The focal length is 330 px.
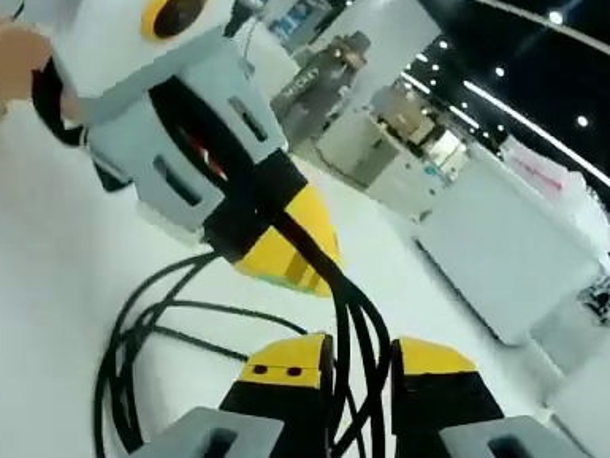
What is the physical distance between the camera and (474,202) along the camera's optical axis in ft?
2.207

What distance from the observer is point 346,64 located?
0.408 meters

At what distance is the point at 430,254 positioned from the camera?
2.467 feet

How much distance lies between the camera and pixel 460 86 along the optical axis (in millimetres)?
4570

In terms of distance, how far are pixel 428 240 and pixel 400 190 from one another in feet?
7.451

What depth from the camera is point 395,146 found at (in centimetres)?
346.7

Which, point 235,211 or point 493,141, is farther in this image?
point 493,141

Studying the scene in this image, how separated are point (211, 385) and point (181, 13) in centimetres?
20.0

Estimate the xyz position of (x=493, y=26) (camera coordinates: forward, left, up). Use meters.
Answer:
(3.292, -2.413, 2.646)

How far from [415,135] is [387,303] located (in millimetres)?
4136

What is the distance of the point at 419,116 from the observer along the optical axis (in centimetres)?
407.5

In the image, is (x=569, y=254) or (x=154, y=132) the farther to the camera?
(x=569, y=254)

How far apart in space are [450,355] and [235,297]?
0.699 feet

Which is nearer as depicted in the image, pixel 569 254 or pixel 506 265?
pixel 569 254

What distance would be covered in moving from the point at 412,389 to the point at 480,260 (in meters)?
0.658

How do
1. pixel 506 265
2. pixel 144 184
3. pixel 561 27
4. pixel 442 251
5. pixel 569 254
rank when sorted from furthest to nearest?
pixel 561 27
pixel 442 251
pixel 506 265
pixel 569 254
pixel 144 184

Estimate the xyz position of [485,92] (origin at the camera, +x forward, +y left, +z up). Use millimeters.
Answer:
(4368, -2792, 2101)

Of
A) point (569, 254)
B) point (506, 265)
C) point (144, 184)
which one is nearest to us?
point (144, 184)

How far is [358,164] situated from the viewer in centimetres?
396.3

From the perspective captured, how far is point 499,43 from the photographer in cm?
350.9

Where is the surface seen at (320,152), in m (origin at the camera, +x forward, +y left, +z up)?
(4.015, -0.186, 0.924)

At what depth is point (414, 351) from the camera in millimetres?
95

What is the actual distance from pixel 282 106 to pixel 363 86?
4.726 metres
